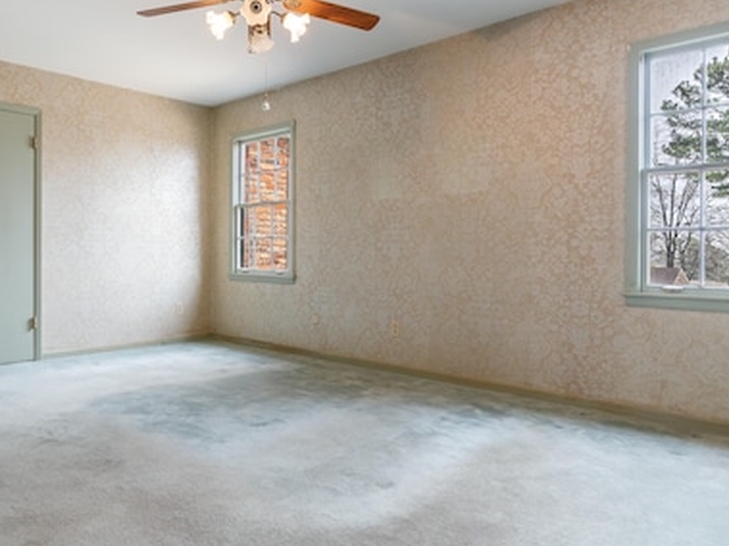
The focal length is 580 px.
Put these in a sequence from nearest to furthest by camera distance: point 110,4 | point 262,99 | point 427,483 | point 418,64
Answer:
point 427,483 < point 110,4 < point 418,64 < point 262,99

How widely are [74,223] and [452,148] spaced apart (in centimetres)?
352

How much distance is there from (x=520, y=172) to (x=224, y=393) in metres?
2.62

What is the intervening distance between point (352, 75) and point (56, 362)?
12.1 feet

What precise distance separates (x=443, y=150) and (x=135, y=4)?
2.50 m

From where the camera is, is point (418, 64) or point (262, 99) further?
point (262, 99)

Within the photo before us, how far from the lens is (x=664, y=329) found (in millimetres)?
3771

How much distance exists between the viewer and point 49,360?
501cm

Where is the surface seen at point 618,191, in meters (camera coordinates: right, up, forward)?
(1.57, 0.52, 3.89)

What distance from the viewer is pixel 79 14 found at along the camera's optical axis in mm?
3756

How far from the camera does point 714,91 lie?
3671 mm

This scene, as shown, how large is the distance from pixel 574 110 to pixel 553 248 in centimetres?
93

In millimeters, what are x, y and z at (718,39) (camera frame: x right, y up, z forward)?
(2006, 1353, 3590)

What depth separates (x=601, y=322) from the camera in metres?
3.99

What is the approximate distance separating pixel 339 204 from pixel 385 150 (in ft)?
2.23

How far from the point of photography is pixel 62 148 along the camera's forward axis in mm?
5092

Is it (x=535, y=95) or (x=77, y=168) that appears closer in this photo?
(x=535, y=95)

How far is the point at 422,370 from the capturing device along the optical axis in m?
4.85

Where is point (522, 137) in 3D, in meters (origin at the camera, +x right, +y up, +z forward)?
(1.09, 0.97, 4.28)

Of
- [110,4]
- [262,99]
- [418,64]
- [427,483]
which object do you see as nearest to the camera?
[427,483]

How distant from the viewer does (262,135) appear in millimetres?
5991

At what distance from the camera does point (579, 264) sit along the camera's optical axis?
13.3 feet

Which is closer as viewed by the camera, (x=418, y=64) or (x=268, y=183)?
(x=418, y=64)
